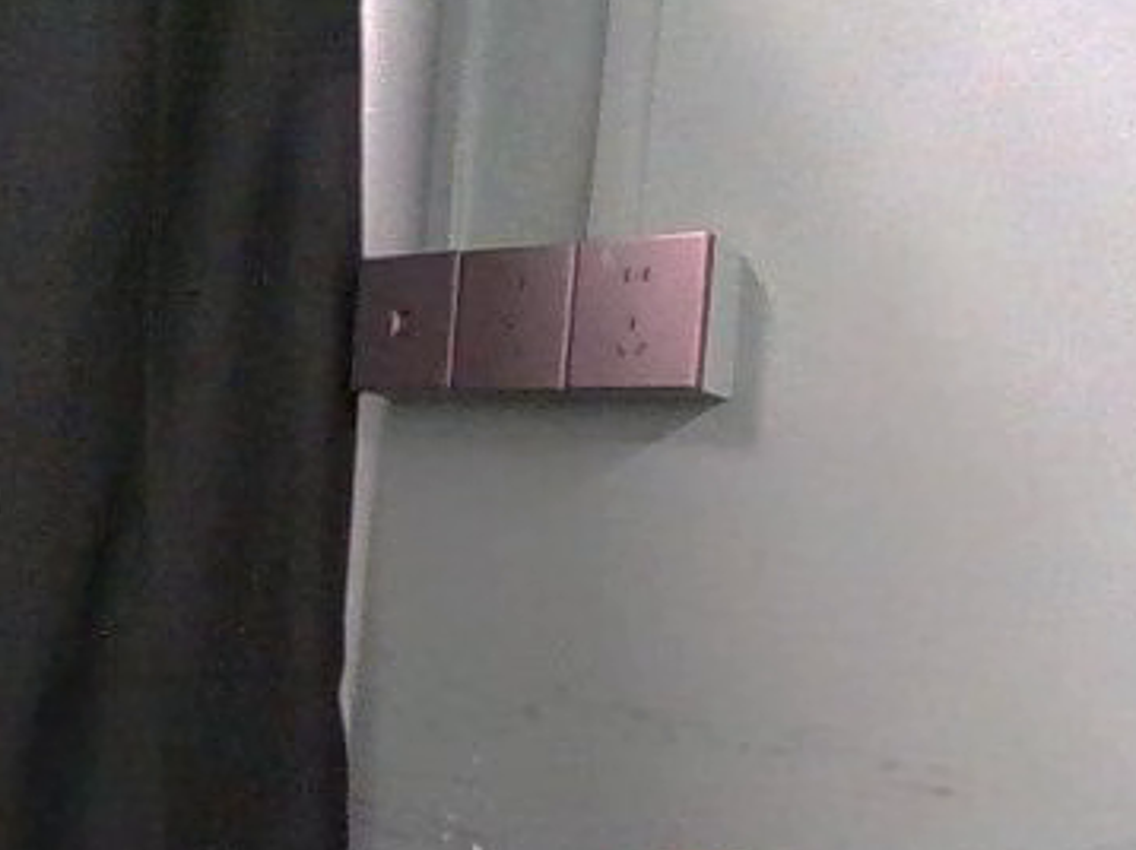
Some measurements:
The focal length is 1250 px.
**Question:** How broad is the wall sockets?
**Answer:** 8.4 cm

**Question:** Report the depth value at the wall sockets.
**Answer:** 74.3 cm

